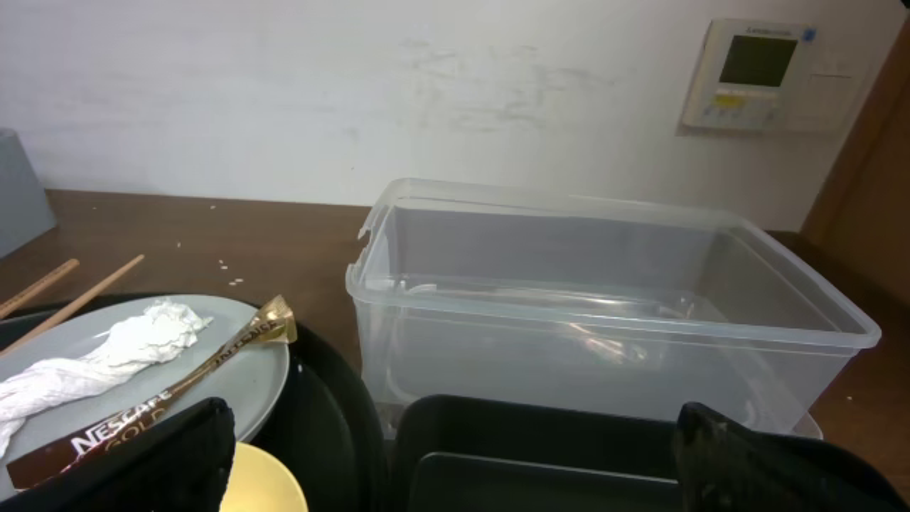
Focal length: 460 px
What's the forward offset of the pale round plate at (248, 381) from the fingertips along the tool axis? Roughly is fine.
About 0.18 m along the axis.
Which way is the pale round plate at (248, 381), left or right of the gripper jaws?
Left for the pale round plate at (248, 381).
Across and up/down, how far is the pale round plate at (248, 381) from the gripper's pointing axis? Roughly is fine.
It's 0.14 m left and 0.14 m down.
